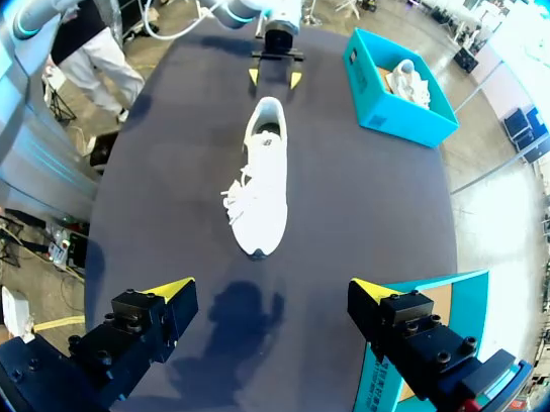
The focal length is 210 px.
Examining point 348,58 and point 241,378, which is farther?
point 348,58

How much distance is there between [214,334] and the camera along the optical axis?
13.35 inches

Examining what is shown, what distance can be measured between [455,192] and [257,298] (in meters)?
1.565

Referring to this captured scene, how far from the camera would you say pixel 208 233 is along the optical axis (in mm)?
395

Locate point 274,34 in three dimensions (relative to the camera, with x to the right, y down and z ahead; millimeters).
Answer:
(-1, -403, 382)

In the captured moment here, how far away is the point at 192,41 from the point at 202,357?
955 millimetres

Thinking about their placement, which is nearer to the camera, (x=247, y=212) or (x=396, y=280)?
(x=247, y=212)

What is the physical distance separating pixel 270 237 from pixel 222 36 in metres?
0.749

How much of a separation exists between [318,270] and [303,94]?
45.5 centimetres

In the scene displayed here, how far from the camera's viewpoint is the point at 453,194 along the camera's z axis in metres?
1.144

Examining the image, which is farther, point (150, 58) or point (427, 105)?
point (150, 58)

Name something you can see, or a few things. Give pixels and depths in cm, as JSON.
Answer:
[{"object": "shoe", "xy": [265, 178], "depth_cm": 35.2}]

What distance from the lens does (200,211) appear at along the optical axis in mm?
405

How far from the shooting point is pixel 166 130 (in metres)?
0.448

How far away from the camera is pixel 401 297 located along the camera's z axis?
0.077m

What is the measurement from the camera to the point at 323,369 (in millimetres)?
338

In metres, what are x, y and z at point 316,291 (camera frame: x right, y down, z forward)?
(0.082, 0.167, 0.387)

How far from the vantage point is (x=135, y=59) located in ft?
5.036
